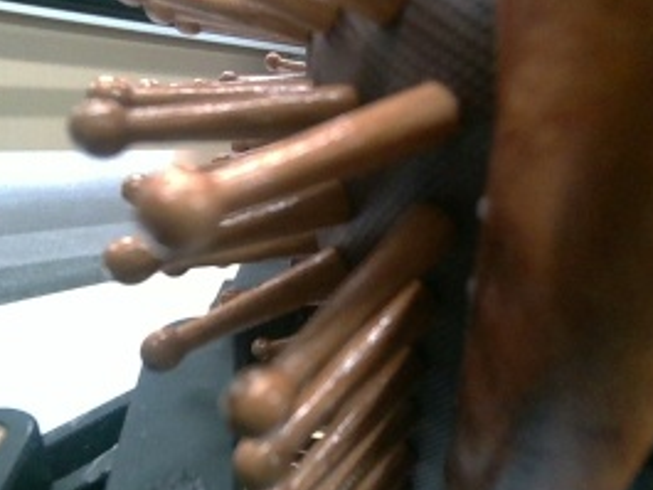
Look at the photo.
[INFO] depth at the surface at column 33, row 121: 140 cm
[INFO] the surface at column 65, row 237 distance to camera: 169 cm
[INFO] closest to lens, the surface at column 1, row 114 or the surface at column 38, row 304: The surface at column 38, row 304
